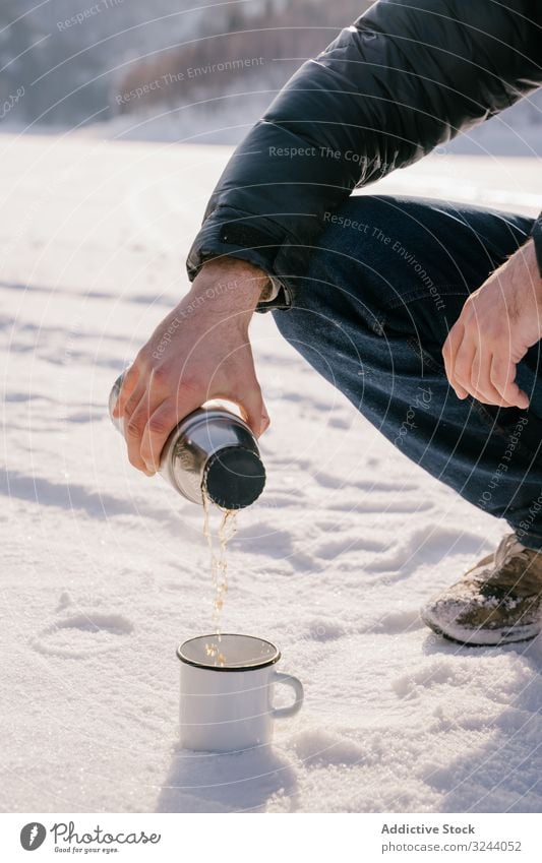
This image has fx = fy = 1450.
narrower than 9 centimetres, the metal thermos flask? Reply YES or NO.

YES

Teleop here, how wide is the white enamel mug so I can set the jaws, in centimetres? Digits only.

9.2

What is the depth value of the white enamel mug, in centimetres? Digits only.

110.5

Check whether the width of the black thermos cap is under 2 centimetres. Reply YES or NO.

NO

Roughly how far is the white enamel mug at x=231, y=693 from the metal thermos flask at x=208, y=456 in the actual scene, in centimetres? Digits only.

18.5

